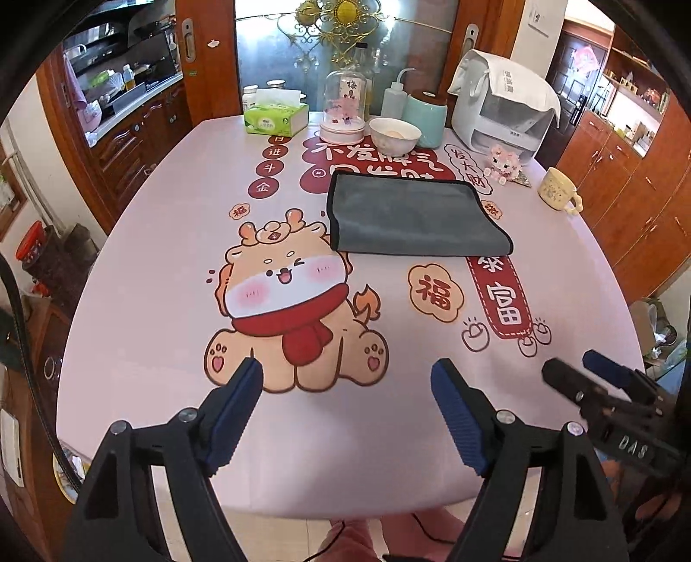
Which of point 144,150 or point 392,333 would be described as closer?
point 392,333

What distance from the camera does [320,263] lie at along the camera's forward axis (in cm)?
34.8

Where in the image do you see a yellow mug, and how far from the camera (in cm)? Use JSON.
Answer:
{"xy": [556, 195], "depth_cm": 47.2}

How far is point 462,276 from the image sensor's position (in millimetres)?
357

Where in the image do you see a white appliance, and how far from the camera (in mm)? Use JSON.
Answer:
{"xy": [502, 115], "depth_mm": 479}

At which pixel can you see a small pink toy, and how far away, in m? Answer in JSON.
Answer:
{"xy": [502, 161], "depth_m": 0.481}

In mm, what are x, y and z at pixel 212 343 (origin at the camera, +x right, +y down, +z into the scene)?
(-152, 58, 278)

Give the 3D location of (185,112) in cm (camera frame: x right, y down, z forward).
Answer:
(-120.2, -136.7, 139.3)

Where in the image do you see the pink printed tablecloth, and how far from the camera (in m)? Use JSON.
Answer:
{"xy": [173, 241], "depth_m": 0.352}

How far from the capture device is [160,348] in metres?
0.265

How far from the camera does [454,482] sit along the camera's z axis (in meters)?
0.215

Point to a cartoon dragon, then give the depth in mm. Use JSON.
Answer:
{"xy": [293, 302], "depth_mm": 314}

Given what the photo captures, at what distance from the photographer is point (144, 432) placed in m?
0.061

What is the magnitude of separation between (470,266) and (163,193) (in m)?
0.578

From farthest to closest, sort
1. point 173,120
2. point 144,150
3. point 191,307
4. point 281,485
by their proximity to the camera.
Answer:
point 173,120
point 144,150
point 191,307
point 281,485

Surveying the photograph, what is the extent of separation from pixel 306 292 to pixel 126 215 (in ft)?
1.388

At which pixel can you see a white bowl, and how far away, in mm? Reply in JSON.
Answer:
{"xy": [395, 136], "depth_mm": 494}

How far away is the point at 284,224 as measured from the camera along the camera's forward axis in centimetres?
38.2

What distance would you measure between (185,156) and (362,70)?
507 mm

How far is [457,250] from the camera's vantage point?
0.368 meters

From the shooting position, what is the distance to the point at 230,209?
39.3cm

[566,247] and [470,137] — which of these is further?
[470,137]
